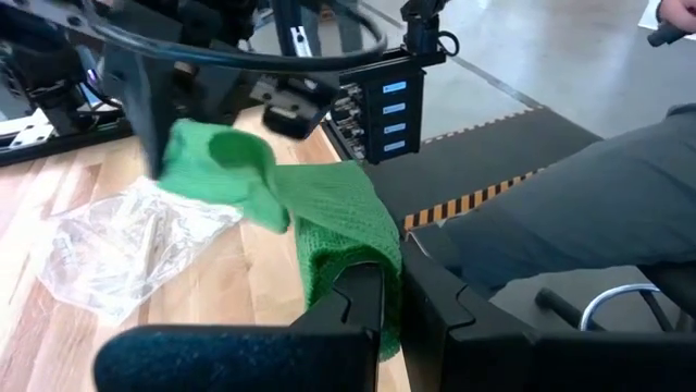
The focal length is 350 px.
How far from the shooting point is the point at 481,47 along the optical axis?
2671 millimetres

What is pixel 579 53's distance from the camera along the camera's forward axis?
7.945 feet

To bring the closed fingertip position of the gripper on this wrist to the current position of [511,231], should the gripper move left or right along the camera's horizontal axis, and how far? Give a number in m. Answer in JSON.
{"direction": "right", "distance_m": 0.229}

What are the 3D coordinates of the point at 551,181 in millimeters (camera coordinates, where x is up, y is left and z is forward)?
(26, -299, 520)

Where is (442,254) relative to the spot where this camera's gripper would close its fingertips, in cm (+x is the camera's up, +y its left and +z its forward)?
(-2.3, -6.0, 15.8)

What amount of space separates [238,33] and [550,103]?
215.1 centimetres

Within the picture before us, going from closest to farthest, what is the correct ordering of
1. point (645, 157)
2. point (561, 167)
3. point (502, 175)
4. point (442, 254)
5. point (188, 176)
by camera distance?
1. point (188, 176)
2. point (442, 254)
3. point (645, 157)
4. point (561, 167)
5. point (502, 175)

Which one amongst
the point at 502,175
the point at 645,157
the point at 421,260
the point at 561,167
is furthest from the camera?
the point at 502,175

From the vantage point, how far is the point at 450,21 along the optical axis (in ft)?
10.526

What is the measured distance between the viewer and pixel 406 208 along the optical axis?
4.647 feet

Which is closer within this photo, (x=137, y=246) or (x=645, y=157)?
(x=137, y=246)

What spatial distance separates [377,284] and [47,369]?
13.75 inches

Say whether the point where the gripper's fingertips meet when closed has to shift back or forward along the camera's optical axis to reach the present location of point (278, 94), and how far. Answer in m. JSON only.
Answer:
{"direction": "forward", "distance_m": 0.119}

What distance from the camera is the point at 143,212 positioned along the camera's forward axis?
412mm

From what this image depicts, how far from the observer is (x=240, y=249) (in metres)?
0.365

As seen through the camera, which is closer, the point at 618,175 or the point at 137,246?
the point at 137,246

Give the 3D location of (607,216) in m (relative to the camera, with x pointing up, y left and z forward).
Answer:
(-0.023, -0.341, 0.462)

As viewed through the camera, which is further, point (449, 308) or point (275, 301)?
point (275, 301)

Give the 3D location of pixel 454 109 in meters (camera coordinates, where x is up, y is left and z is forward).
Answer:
(0.506, -0.588, 1.995)

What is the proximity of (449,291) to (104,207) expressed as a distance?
17.05 inches

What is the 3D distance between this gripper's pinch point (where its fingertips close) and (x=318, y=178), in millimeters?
33

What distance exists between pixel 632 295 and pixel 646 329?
108 mm

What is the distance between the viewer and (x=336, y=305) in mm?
66

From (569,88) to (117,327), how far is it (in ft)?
7.984

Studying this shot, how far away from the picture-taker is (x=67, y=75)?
19.71 inches

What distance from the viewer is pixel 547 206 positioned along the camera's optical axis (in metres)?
0.501

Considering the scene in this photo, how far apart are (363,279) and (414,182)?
58.43 inches
